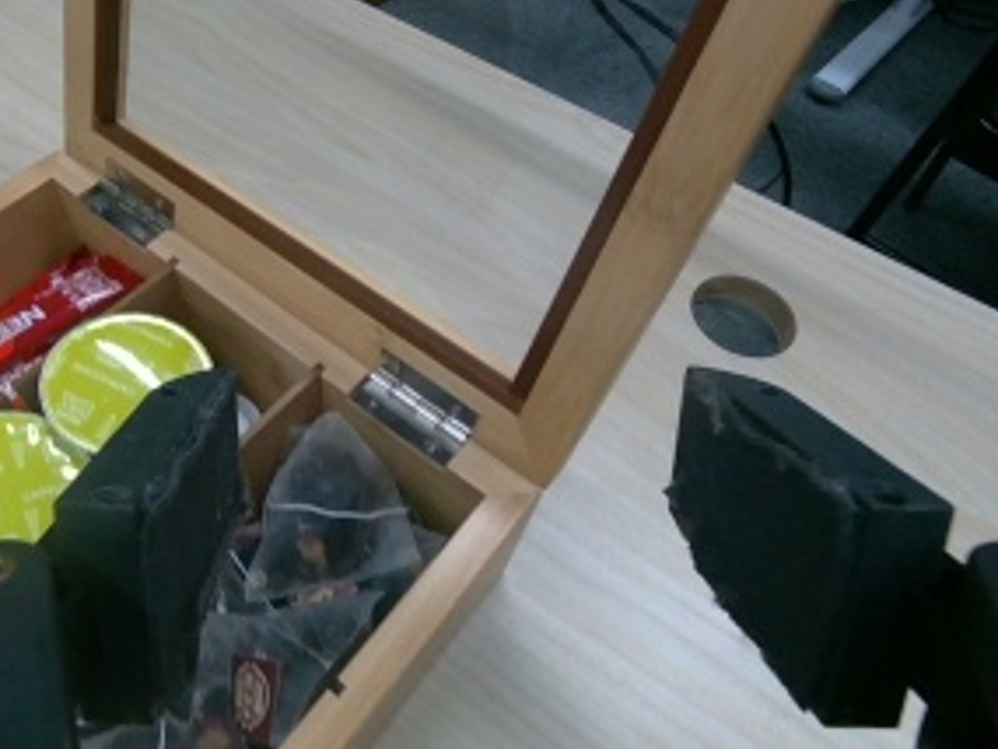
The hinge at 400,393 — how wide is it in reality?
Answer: 18 millimeters
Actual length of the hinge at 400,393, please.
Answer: 37 millimeters
